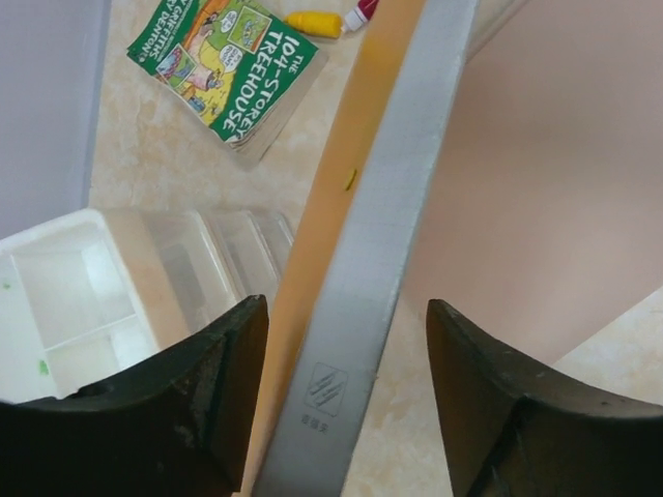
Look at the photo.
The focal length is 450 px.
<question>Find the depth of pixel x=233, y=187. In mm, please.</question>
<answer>The camera is 502 mm from pixel x=233, y=187.</answer>
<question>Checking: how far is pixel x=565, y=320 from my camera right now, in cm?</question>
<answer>Close to 37.4 cm.</answer>
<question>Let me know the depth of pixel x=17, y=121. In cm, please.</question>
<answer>Somewhere near 52.2 cm.</answer>
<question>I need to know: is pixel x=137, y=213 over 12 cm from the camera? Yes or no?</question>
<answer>yes</answer>
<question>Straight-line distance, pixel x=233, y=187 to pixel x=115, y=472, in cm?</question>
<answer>It's about 46.2 cm.</answer>
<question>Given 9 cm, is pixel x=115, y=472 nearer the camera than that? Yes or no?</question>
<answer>yes</answer>
